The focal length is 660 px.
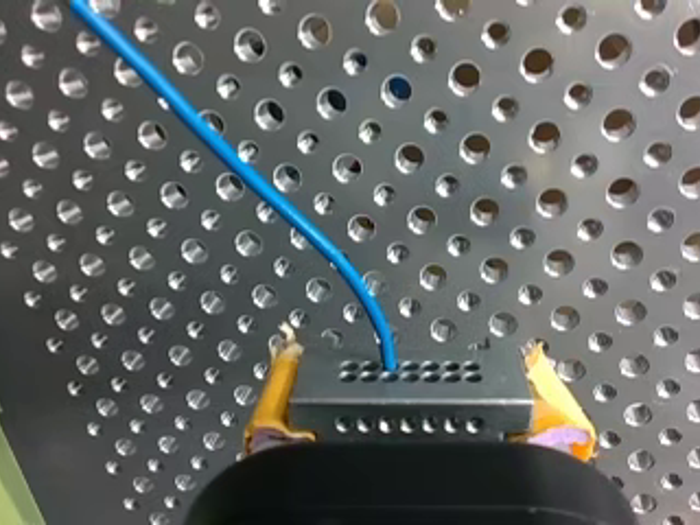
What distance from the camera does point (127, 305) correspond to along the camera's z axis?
247 mm

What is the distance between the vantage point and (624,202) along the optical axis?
0.634 feet

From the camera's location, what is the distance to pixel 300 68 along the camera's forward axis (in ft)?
0.646

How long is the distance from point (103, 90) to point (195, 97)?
30 mm

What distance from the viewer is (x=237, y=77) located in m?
0.202

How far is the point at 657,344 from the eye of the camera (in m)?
0.207

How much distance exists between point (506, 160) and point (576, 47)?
0.118 feet

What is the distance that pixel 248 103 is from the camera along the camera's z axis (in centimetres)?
20.5

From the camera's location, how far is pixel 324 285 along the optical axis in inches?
9.05

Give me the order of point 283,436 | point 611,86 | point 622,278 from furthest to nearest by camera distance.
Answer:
1. point 622,278
2. point 611,86
3. point 283,436

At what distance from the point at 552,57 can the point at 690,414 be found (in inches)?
5.07

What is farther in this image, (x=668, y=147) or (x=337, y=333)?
(x=337, y=333)

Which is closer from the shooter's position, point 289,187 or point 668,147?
point 668,147

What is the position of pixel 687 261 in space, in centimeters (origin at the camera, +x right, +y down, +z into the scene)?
(10.2, 0.0, 19.4)

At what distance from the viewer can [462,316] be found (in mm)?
219

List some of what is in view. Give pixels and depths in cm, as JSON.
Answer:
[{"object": "small black rectangular connector", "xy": [412, 397], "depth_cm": 10.8}]

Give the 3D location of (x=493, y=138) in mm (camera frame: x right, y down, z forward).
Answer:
(42, -36, 192)

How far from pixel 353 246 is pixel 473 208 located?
4.1cm
